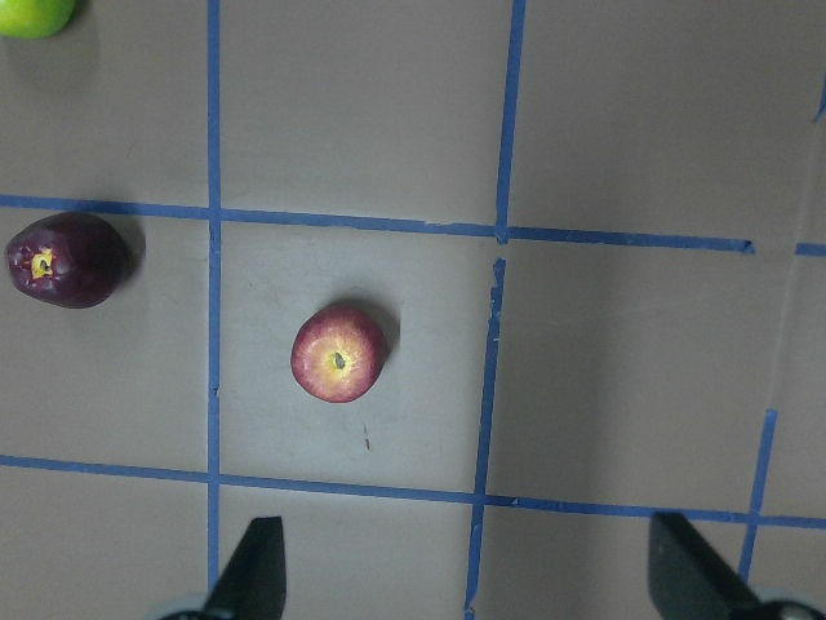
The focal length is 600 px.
The red apple at pixel (x=340, y=348) is not as close as the dark purple apple at pixel (x=67, y=258) to which side edge of the photo, right or left? left
After a horizontal mirror of the image, is the red apple at pixel (x=340, y=348) found to the right or left of the dark purple apple at pixel (x=67, y=258)? left
